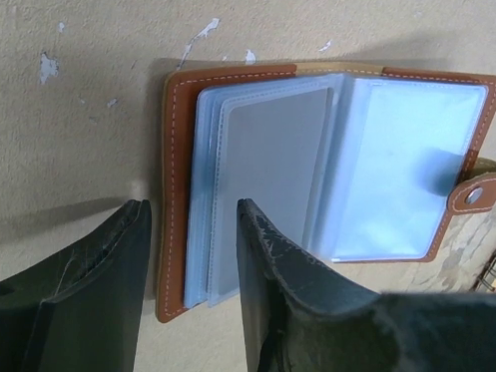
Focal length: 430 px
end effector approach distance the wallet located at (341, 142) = 4.1 cm
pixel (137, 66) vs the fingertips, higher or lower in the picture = higher
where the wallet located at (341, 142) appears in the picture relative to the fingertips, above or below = above
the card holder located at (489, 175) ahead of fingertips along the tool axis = 3.0 cm
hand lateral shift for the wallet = right by 6.2 cm
